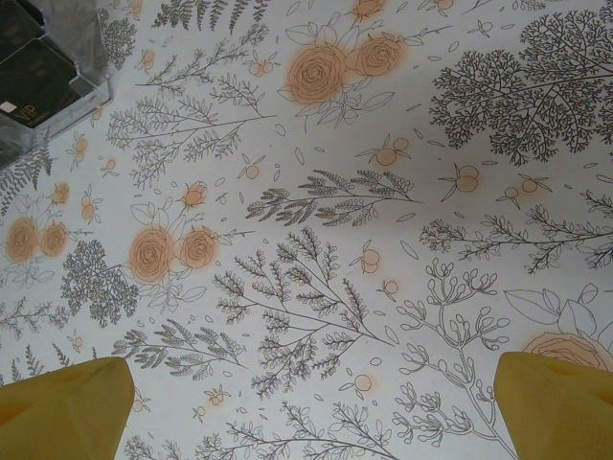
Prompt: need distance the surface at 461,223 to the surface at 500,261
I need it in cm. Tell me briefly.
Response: 2.7 cm or so.

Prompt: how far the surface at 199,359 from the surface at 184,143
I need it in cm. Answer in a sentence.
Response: My estimate is 15.5 cm.

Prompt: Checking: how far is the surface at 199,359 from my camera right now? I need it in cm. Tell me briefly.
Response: Looks like 24.4 cm.

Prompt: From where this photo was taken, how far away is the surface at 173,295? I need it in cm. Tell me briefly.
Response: Somewhere near 25.9 cm.

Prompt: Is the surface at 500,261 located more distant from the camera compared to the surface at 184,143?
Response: Nope.

